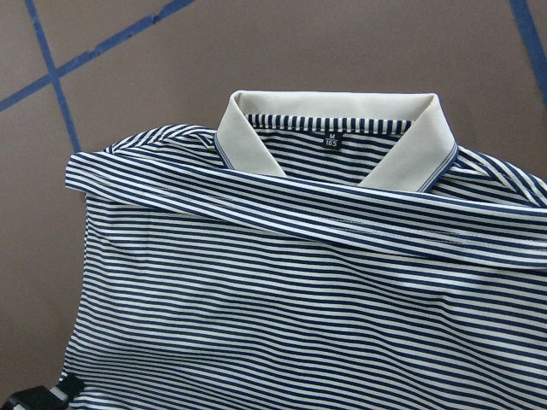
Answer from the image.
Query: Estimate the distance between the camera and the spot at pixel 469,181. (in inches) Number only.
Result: 10.2
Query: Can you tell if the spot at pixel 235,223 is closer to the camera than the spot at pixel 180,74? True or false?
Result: true
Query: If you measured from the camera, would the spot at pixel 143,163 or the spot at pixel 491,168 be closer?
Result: spot at pixel 491,168
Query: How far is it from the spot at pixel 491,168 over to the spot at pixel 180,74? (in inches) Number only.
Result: 10.1
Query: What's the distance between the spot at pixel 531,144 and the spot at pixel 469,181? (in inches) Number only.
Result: 2.2
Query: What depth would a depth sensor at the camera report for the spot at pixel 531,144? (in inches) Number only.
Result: 10.7
